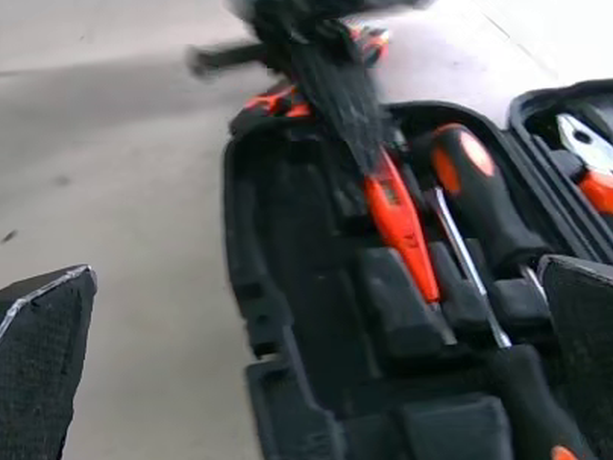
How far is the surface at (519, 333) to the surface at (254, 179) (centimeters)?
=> 13cm
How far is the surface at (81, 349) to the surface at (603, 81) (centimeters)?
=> 29cm
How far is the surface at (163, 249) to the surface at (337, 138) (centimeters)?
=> 9cm
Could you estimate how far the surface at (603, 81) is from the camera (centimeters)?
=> 30cm
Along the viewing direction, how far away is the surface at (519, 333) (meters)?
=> 0.22m
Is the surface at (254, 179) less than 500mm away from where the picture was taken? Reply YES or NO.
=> YES
